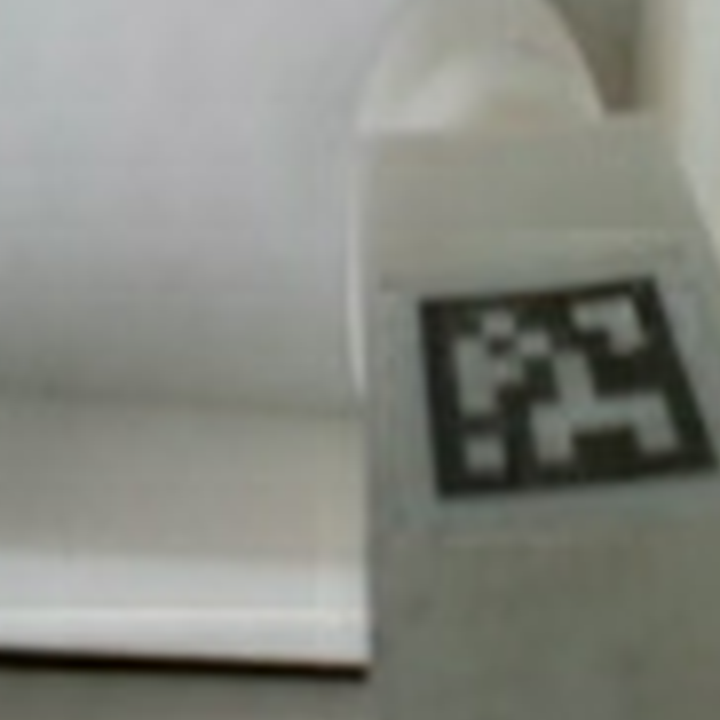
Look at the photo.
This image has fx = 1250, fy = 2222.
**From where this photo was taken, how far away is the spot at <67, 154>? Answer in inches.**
6.5

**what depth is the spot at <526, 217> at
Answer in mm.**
113

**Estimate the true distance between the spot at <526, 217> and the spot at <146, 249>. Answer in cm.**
6.9

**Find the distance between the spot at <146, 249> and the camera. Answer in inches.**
6.6

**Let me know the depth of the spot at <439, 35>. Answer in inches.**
6.1

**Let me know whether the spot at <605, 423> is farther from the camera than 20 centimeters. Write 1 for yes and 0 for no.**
0

